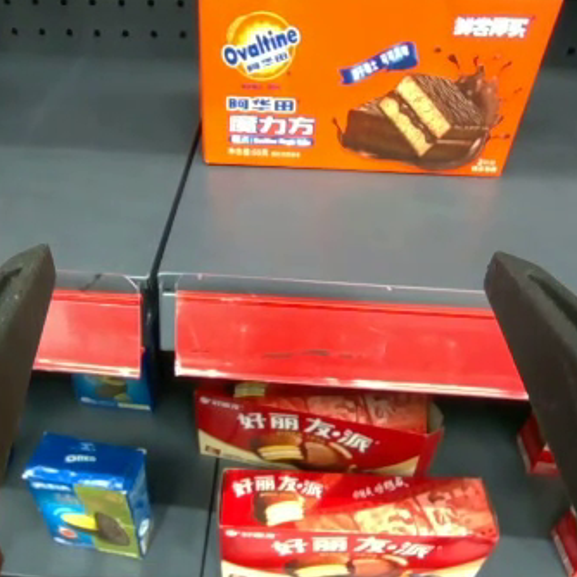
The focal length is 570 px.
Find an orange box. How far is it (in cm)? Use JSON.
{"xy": [377, 76], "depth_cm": 28.4}
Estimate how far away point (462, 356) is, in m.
0.249
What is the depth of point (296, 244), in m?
0.272
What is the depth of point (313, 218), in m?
0.289
